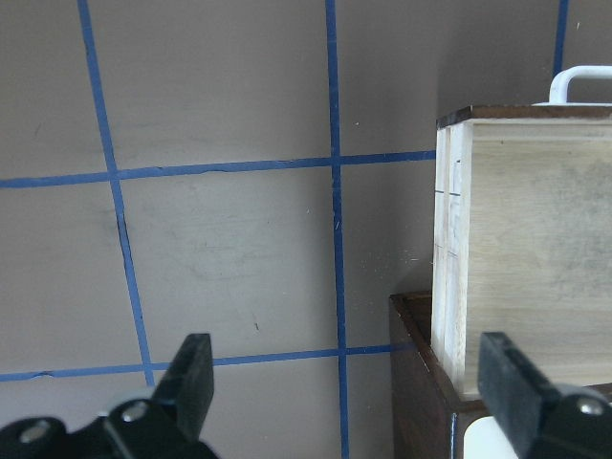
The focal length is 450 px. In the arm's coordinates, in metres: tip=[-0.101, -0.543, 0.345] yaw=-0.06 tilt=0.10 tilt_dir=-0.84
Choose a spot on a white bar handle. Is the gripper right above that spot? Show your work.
White bar handle: at (594, 72)
Where the gripper would land: (307, 178)
Error right in the image ≈ 0.219 m
Error up in the image ≈ 0.099 m
Image right, in the arm's axes = (cos(yaw), sin(yaw)) = (cos(-0.06), sin(-0.06)) = (0.998, -0.060)
Image up, in the arm's axes = (-sin(yaw), cos(yaw)) = (0.060, 0.998)
Move = error right * image right + error up * image up = 0.219 * (0.998, -0.060) + 0.099 * (0.060, 0.998) = (0.225, 0.086) m
New position = tip + move = (-0.101, -0.543) + (0.225, 0.086) = (0.124, -0.457) m
Distance to move = sqrt(0.225^2 + 0.086^2) = 0.241 m
Lined up (within 0.02 m)? 0.241 >= 0.02, so no
